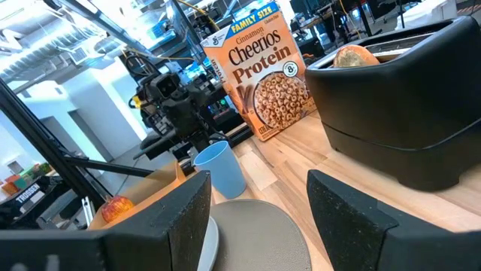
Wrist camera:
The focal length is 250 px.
Q: Turn this picture upside down. Is the small blue cup at (216, 160) then on the right or left of the red apple at (119, 204)? Format: JSON
A: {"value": "left"}
Q: Suppose the red apple at (119, 204) gets packed so it sits right over the small blue cup at (216, 160). In the photo, does the red apple at (119, 204) move left or right? Format: JSON
A: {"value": "right"}
